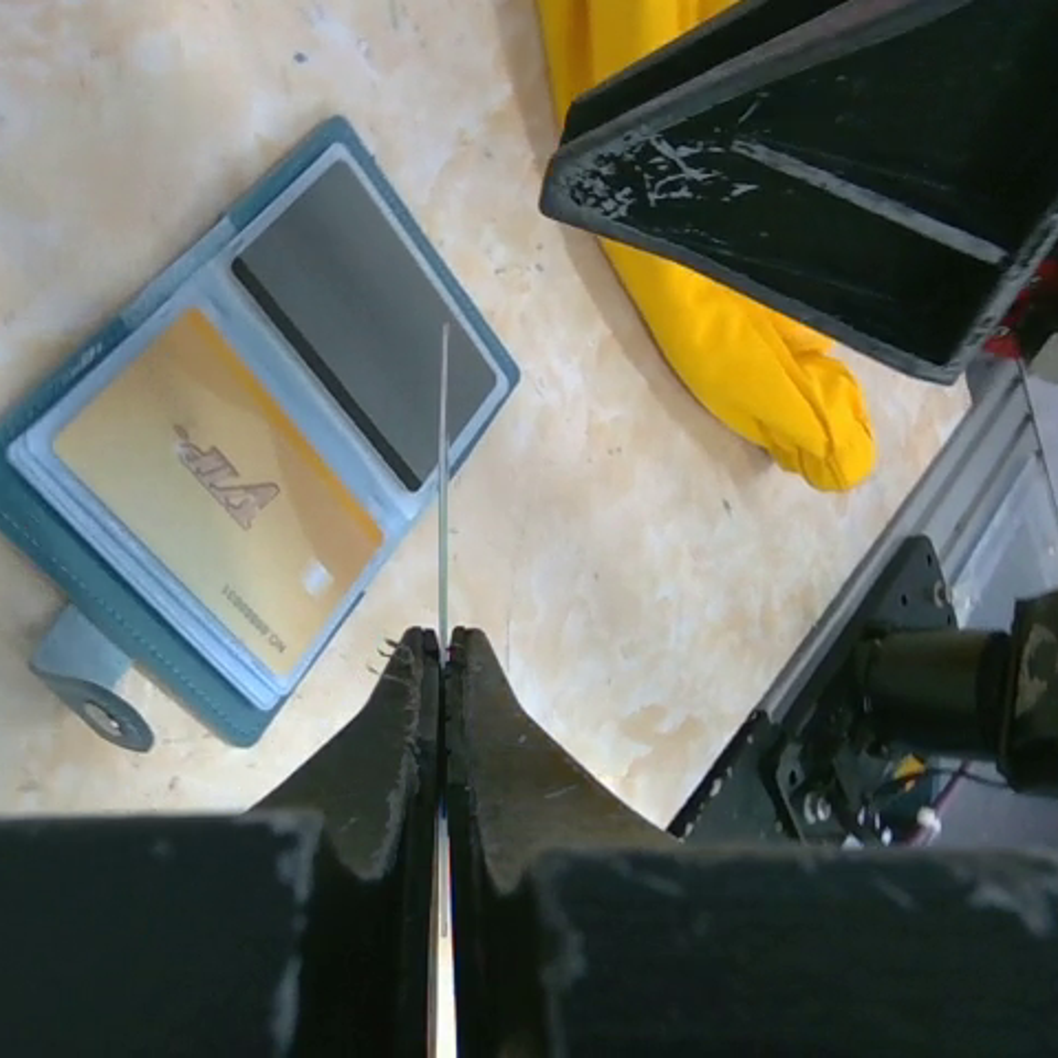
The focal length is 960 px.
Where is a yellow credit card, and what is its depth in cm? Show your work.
Pixel: (186, 450)
Edges: (119, 375), (342, 598)
Size in pixels = √((342 - 119)² + (598 - 375)²) = 315 px
True size ≈ 8.4 cm
Distance from the camera = focal length × true size / size in pixels = 960 × 8.4 / 315 = 25.6 cm
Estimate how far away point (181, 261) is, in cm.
24.7
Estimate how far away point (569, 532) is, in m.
0.35
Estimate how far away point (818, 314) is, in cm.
17.0
